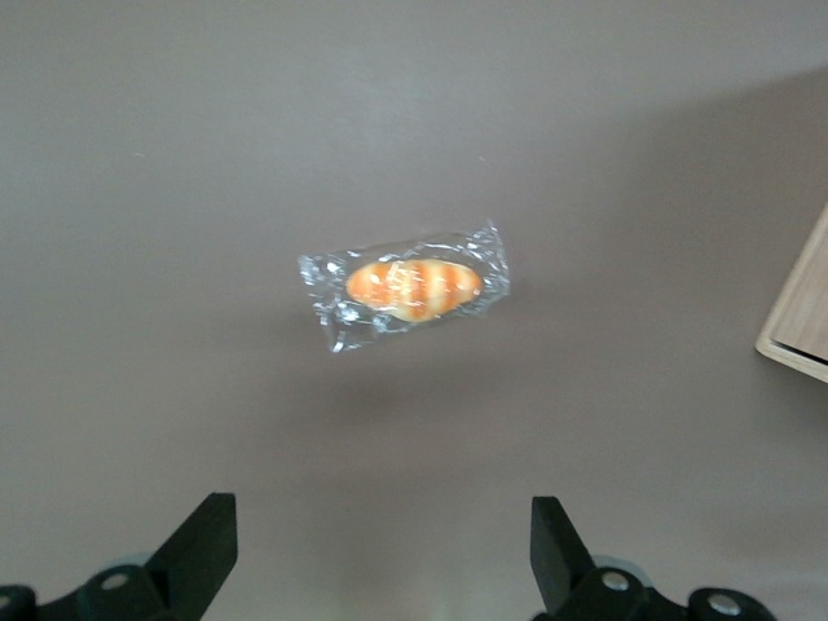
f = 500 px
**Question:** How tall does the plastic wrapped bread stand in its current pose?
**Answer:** The plastic wrapped bread stands 3.0 cm high.

